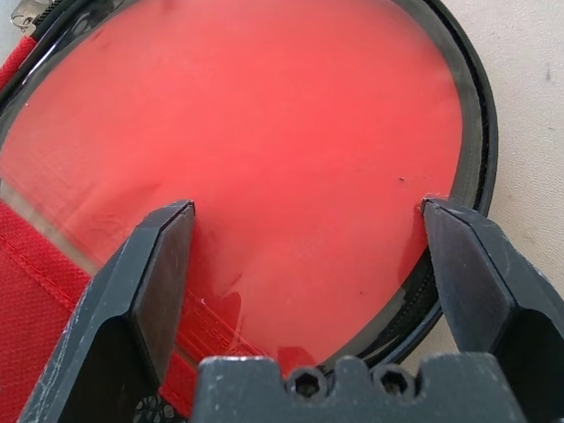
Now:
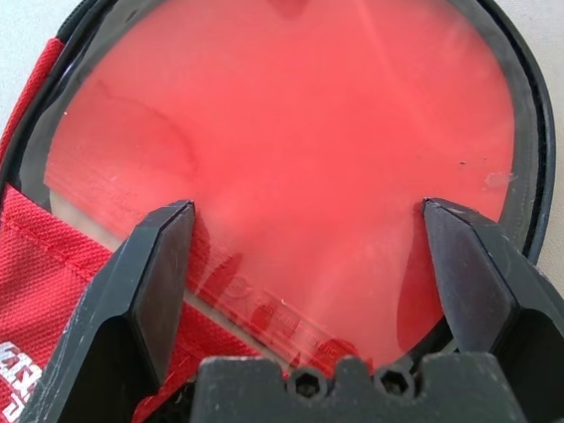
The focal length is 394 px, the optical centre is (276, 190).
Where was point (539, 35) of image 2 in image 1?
[505, 55]
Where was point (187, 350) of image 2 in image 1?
hidden
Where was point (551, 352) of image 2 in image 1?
on the gripper
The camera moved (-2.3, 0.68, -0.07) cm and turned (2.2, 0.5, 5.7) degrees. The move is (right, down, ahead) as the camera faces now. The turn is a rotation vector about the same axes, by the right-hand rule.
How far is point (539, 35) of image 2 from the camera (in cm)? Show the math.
In image 1: (505, 55)
Lens distortion: small
Without the rotation = (505, 55) rotated by (-2.2, -0.5, -5.7) degrees = (484, 51)
Shift in x = 484 - 539 = -55 px
Pixels from centre = 484 - 276 = 208 px
Depth = (focal length * move right - pixels from centre * move ahead) / shift = (394 * (-2.3) - 208 * (-0.07)) / (-55) = (-906.2 - (-14.56)) / (-55) = -891.64 / (-55) = 16.2 cm
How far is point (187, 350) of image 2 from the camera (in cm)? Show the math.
In image 1: hidden, so can't triangulate
Estimated depth ~ 11.0 cm
